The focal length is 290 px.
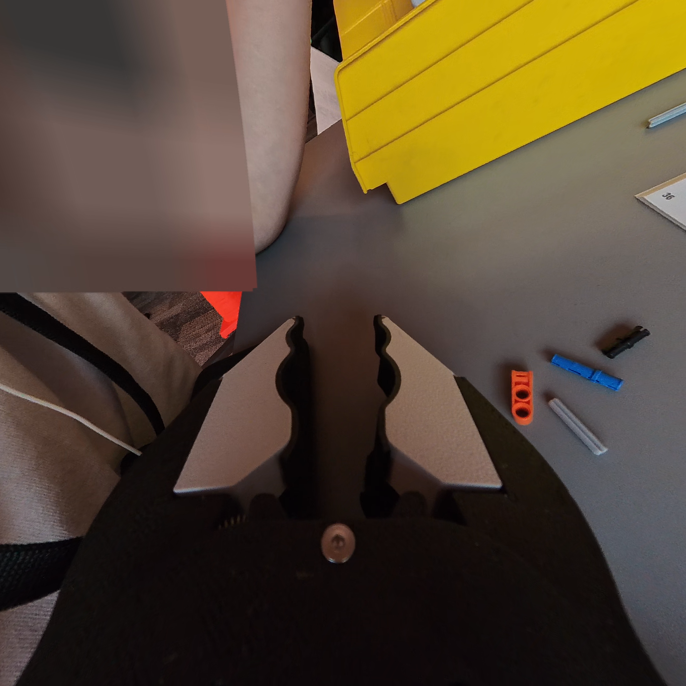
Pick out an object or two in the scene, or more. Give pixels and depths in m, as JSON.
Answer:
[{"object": "bin", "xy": [501, 93], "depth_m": 0.172}, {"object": "pin", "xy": [585, 372], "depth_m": 0.118}, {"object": "axle", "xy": [577, 426], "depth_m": 0.112}, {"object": "grey table", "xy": [464, 267], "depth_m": 0.178}]

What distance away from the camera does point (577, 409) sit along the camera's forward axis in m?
0.118

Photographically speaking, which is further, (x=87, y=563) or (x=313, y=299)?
(x=313, y=299)

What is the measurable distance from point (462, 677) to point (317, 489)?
0.412 feet

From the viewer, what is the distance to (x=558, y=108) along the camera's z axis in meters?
0.182

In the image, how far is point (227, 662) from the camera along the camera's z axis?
3.8 centimetres

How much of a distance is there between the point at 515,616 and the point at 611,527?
0.089 m

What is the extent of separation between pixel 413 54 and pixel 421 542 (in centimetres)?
21.7

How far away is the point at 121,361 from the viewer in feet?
0.647

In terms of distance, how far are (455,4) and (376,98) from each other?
0.050 m

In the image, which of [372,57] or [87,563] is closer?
[87,563]

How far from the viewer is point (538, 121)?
18.8 cm

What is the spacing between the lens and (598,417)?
0.113 meters

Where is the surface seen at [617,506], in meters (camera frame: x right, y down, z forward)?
(0.095, 0.057, 0.100)

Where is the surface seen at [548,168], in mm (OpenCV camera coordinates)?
(131, -111, 183)

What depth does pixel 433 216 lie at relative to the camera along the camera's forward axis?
21.3cm

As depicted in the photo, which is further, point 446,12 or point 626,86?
point 626,86

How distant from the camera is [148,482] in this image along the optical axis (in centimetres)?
6.4
